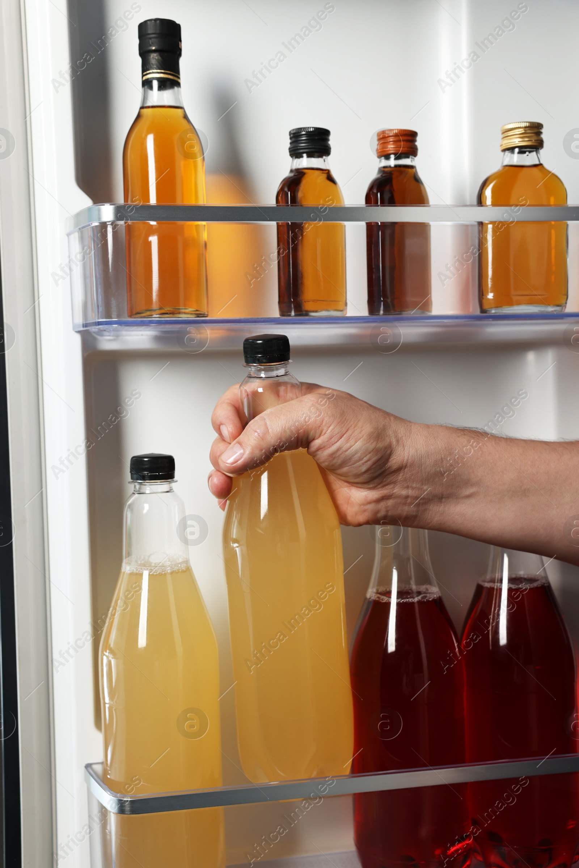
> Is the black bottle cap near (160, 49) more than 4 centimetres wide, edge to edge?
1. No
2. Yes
1
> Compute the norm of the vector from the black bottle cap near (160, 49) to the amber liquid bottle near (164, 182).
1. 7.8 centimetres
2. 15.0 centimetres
1
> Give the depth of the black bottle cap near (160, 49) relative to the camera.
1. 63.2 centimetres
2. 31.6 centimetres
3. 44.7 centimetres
1
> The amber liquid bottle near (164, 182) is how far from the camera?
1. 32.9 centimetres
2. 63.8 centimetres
2
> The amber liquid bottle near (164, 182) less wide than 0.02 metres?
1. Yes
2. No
2
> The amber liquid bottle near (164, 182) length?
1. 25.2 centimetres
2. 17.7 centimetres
2
